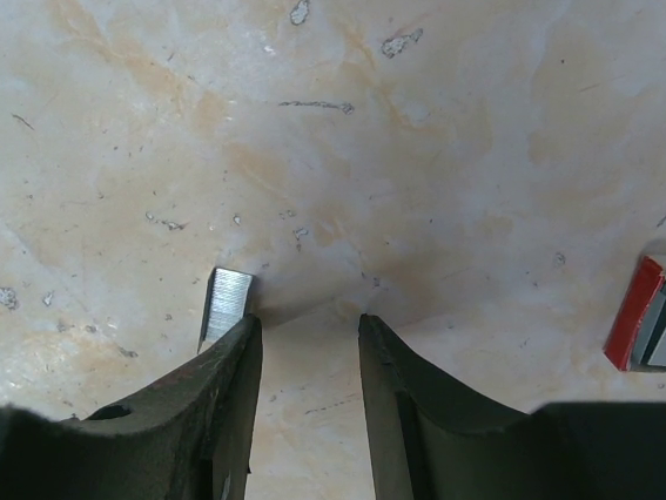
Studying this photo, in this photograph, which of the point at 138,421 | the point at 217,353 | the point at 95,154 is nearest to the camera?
the point at 138,421

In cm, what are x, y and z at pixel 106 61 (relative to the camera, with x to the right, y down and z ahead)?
(-5.8, -4.8, 11.6)

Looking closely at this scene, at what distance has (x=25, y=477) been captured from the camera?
3.2 centimetres

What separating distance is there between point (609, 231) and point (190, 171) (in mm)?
122

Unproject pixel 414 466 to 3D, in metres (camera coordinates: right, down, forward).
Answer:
(0.012, 0.033, 0.069)

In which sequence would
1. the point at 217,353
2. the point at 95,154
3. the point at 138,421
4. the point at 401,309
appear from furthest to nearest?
the point at 401,309
the point at 95,154
the point at 217,353
the point at 138,421

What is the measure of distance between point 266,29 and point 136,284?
0.283 feet

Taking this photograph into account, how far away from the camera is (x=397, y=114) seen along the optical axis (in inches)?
4.77

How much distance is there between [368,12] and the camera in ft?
0.363

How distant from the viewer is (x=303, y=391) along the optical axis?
0.164 meters

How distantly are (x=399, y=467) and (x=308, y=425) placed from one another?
99 millimetres

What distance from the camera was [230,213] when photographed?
0.440ft

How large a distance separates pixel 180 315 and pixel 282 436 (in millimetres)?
64

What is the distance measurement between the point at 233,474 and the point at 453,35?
113mm

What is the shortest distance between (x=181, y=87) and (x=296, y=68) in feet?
0.100

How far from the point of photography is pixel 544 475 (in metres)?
0.038

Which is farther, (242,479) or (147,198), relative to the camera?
(147,198)

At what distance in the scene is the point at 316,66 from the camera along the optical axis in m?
0.116

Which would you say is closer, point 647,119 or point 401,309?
point 647,119

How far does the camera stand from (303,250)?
13.9 cm

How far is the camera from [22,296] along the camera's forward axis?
0.148 metres

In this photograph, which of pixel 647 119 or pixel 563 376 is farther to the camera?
pixel 563 376

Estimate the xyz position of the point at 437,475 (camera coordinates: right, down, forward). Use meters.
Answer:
(0.013, 0.029, 0.058)
